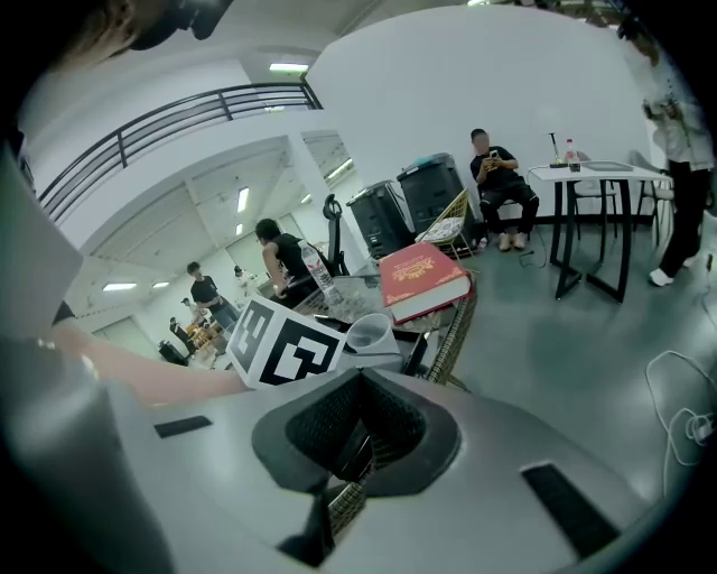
(1) how far apart the spot at (230, 260) and the spot at (335, 247)
(Unit: feet)
Solution: 17.0 feet
(2) Between the spot at (278, 378) and the spot at (417, 203), what's the distance, in feet?
Solution: 6.2 feet
(3) What's the 3D distance the spot at (225, 269) to the spot at (369, 147), in feet?
Solution: 16.9 feet
(4) Along the viewing direction, how far away is the spot at (278, 378), in feet?
Solution: 0.4 feet
(5) Depth estimate for the spot at (335, 247), please. (Unit: feet)
Solution: 4.0 feet
